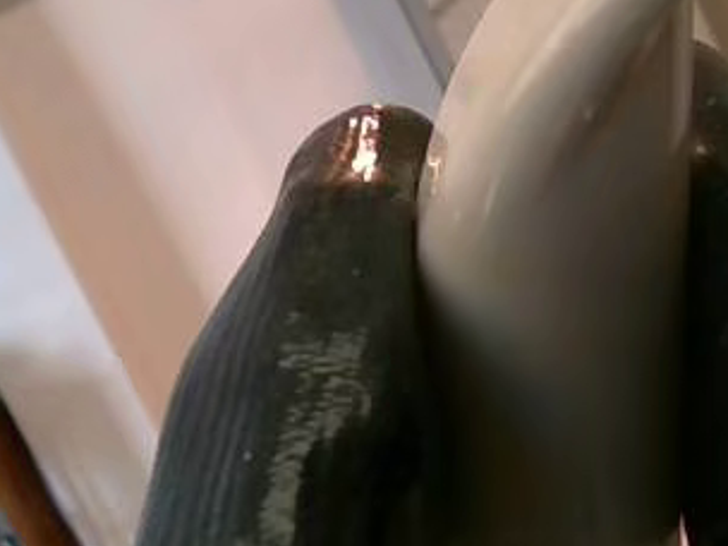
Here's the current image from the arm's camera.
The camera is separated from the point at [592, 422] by 71 mm.
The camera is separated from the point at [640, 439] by 72 mm.
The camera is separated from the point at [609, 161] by 61 mm.
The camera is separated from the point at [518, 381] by 71 mm.
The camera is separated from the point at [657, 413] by 71 mm.
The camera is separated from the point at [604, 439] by 72 mm.
